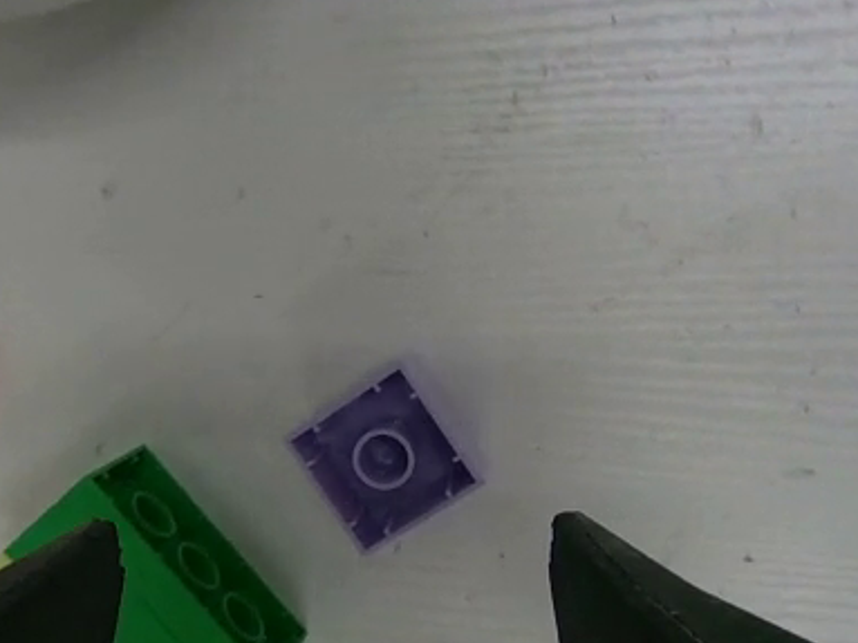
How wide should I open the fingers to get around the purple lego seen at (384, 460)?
Around 0.029 m, I'd say.
